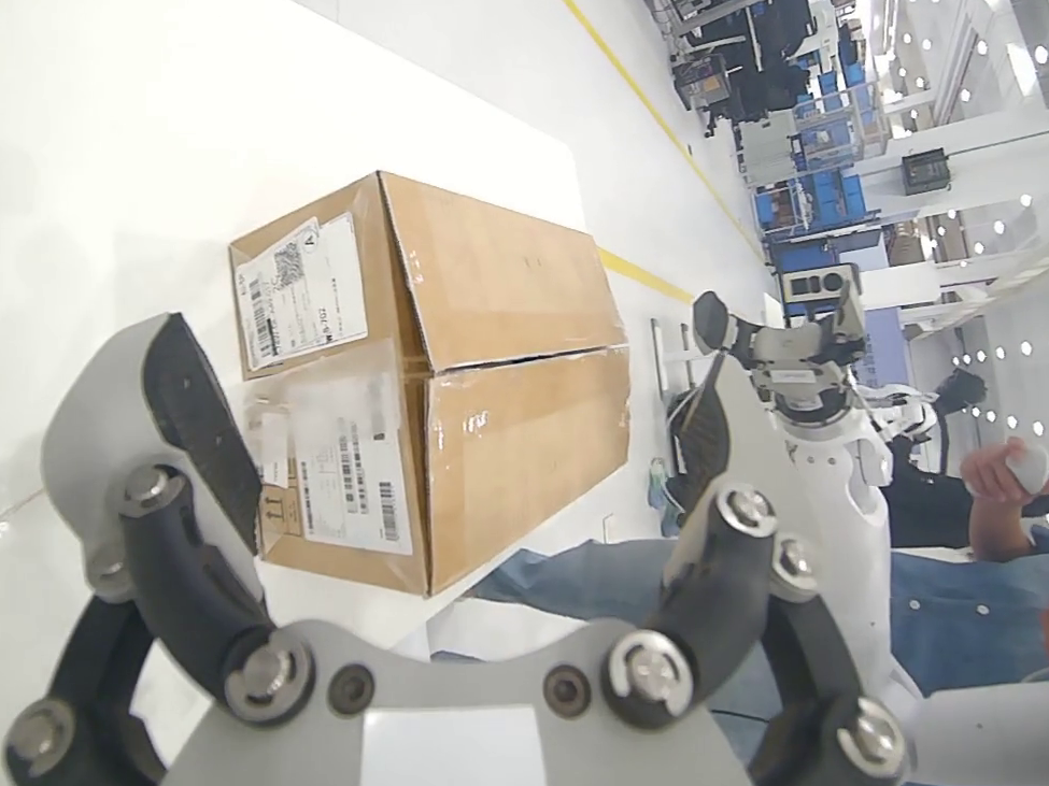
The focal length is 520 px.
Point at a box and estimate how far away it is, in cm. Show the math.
Position in the image: (436, 361)
Edges: (417, 181), (455, 579)
Size in the image = √((455 - 417)² + (579 - 181)²) = 400 px
Real size ≈ 22.9 cm
Distance = focal length × real size / size in the image = 520 × 22.9 / 400 = 29.8 cm
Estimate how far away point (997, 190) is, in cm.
521.6
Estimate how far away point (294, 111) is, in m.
0.444
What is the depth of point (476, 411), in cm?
30.0
